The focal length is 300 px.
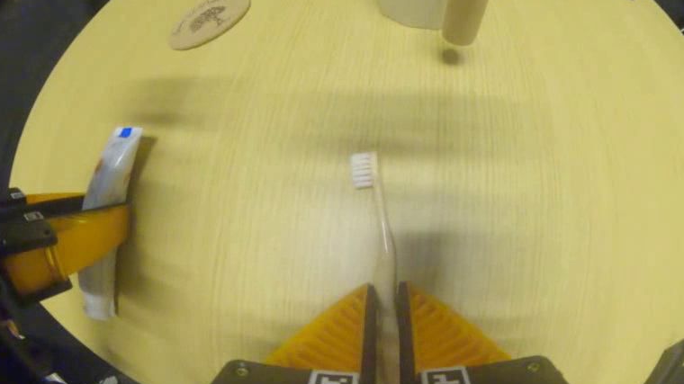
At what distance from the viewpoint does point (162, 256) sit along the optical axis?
168 mm

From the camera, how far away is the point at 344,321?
0.113 metres

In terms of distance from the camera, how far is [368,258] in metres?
0.148

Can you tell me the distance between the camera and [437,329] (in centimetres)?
10.0

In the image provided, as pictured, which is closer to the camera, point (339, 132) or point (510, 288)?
point (510, 288)

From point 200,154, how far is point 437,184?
0.154m

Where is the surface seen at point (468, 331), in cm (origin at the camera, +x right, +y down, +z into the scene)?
(4.8, 6.4, 9.4)

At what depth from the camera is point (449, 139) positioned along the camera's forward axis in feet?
0.504

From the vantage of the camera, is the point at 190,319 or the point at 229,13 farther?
the point at 229,13

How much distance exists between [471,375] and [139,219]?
22.6 centimetres

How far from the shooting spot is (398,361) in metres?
0.128

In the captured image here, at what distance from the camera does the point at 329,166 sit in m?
0.162

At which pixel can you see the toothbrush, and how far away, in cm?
(388,258), 14.5 cm

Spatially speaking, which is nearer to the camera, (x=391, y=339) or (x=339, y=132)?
(x=391, y=339)

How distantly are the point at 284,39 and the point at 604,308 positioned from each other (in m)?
0.318

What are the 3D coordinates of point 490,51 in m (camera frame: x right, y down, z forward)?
(0.101, -0.113, 0.162)

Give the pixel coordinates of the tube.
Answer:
(114, 168)

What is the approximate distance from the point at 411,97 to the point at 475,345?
15.3cm

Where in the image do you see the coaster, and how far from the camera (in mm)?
(211,21), 212 mm

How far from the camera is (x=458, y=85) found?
16.0 cm
